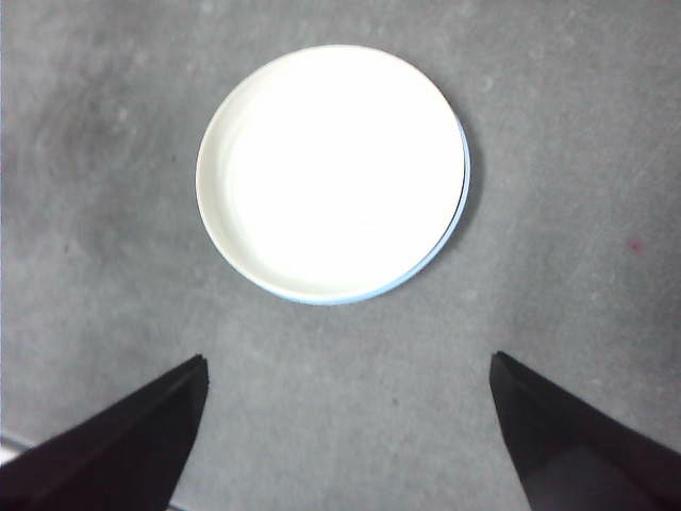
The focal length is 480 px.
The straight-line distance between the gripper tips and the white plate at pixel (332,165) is 11.3 inches.
